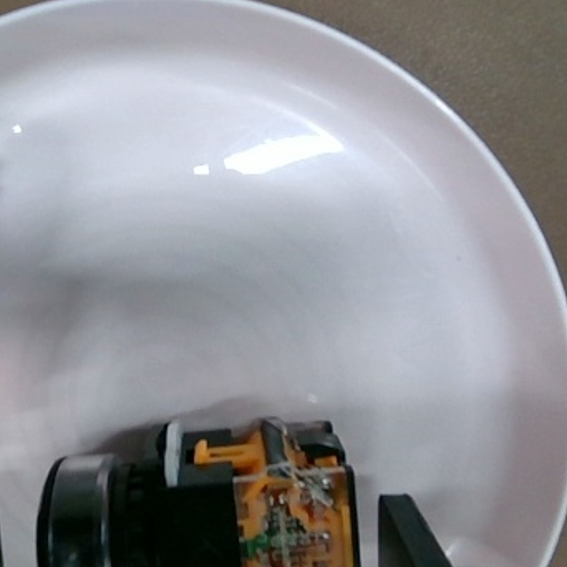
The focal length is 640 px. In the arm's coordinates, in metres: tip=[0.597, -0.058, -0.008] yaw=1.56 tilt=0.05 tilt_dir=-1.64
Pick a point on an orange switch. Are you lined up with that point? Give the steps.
Orange switch: at (211, 529)
Where the gripper would land: (188, 507)
Gap right in the image ≈ 0.008 m
Gap up in the image ≈ 0.009 m (measured in the arm's xy plane; from this camera angle, the point appears below the landing spot)
Image right, in the arm's axes = (cos(yaw), sin(yaw)) = (cos(1.56), sin(1.56)) = (0.011, 1.000)
Image up, in the arm's axes = (-sin(yaw), cos(yaw)) = (-1.000, 0.011)
Move = gap right · image right + gap up · image up = 0.008 · (0.011, 1.000) + 0.009 · (-1.000, 0.011) = (-0.009, 0.008) m
Goal = tip + move = (0.597, -0.058) + (-0.009, 0.008) = (0.588, -0.050) m
Length of the move = √((-0.009)² + 0.008²) = 0.012 m
Lined up (within 0.02 m)? 0.012 < 0.02, so yes
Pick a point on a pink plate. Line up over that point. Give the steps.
Pink plate: at (476, 189)
Where the gripper would land: (188, 507)
Gap right in the image ≈ 0.064 m
Gap up in the image ≈ 0.080 m
Image right, in the arm's axes = (cos(yaw), sin(yaw)) = (cos(1.56), sin(1.56)) = (0.011, 1.000)
Image up, in the arm's axes = (-sin(yaw), cos(yaw)) = (-1.000, 0.011)
Move = gap right · image right + gap up · image up = 0.064 · (0.011, 1.000) + 0.080 · (-1.000, 0.011) = (-0.079, 0.065) m
Goal = tip + move = (0.597, -0.058) + (-0.079, 0.065) = (0.518, 0.007) m
Length of the move = √((-0.079)² + 0.065²) = 0.102 m
Lined up before moving (within 0.02 m)? 0.102 ≥ 0.02, so no
